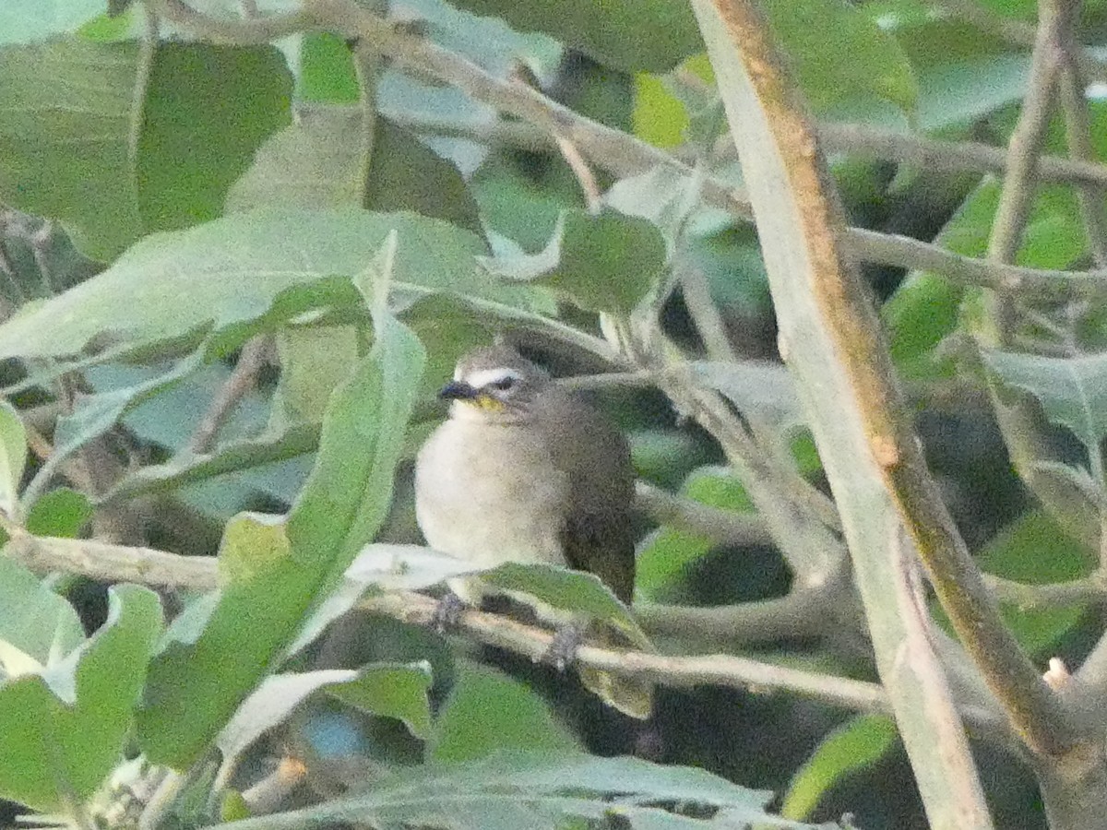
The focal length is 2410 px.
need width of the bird About 8.2 cm.
